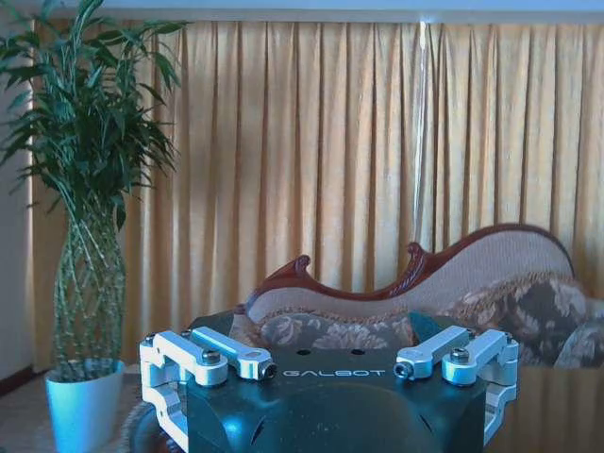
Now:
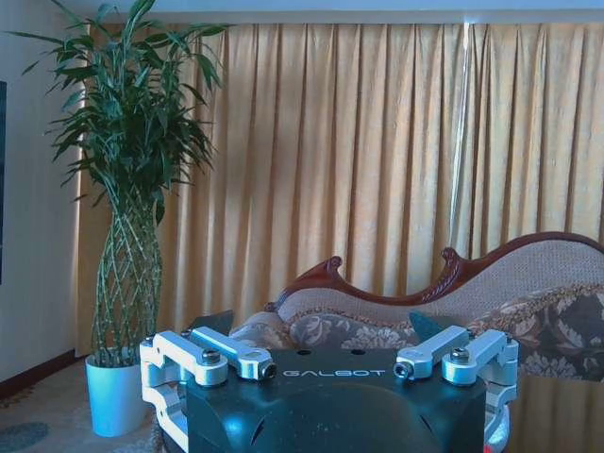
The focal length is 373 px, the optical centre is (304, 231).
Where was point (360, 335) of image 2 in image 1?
[331, 332]
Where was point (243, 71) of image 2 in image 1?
[203, 69]
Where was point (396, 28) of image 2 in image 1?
[356, 27]
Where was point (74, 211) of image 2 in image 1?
[26, 219]
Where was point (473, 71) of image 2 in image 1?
[430, 69]
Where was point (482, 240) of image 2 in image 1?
[444, 233]
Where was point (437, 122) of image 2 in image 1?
[398, 119]
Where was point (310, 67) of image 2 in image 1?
[271, 65]
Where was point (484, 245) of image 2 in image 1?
[446, 238]
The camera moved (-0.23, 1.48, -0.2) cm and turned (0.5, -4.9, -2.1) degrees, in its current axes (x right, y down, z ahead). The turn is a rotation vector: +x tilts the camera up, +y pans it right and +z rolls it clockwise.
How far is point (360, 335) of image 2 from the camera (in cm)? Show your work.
In image 1: (331, 332)
Lens distortion: small
Without the rotation = (331, 332) rotated by (-0.5, 4.9, 2.1) degrees = (360, 338)
Parallax in y = 338 − 335 = 3 px, too small to triangulate
Depth ≈ 161.0 cm
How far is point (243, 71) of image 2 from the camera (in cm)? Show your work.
In image 1: (203, 69)
Lens distortion: small
Without the rotation = (203, 69) rotated by (-0.5, 4.9, 2.1) degrees = (243, 73)
Parallax in y = 73 − 71 = 2 px, too small to triangulate
Depth ≈ 248.3 cm
